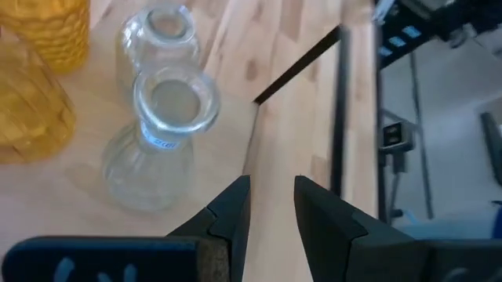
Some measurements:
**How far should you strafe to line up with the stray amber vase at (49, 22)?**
left by 13.9 centimeters

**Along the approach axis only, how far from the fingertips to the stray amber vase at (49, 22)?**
around 7.9 centimeters

